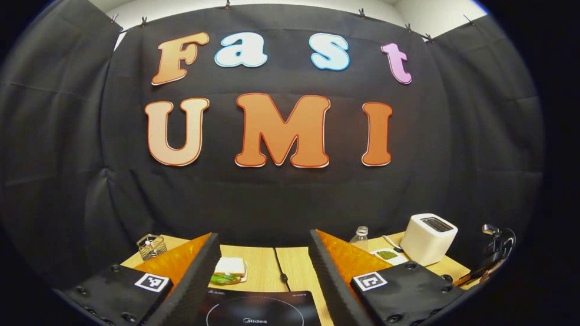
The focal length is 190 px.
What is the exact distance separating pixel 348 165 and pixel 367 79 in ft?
1.36

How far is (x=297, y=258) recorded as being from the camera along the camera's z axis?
0.63 meters

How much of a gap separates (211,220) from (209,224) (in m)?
0.03

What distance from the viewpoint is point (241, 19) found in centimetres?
61.4

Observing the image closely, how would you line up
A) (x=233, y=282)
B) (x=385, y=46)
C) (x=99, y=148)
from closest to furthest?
(x=233, y=282), (x=99, y=148), (x=385, y=46)

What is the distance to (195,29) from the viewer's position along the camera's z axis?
0.59 m

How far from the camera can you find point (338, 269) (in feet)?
0.29

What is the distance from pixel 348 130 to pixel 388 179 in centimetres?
28.8

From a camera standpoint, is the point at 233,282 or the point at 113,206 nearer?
the point at 233,282

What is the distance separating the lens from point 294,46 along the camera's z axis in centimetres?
64.4

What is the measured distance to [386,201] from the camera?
719mm

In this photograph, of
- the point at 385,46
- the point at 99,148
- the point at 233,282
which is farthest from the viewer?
the point at 385,46

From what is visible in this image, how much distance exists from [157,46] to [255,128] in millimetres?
702

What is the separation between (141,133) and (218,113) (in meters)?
0.38

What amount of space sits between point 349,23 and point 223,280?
1286 mm

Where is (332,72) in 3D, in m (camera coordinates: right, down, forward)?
(0.185, -0.406, 0.664)

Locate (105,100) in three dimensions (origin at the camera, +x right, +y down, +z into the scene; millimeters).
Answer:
(-827, -313, 496)

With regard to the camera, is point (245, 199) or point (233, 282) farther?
point (245, 199)

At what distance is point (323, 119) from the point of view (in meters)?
0.68

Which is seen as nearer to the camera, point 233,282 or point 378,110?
point 233,282

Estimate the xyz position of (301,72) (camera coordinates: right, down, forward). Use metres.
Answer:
(0.056, -0.399, 0.657)

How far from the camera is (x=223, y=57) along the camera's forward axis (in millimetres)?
622

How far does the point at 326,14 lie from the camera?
2.117ft
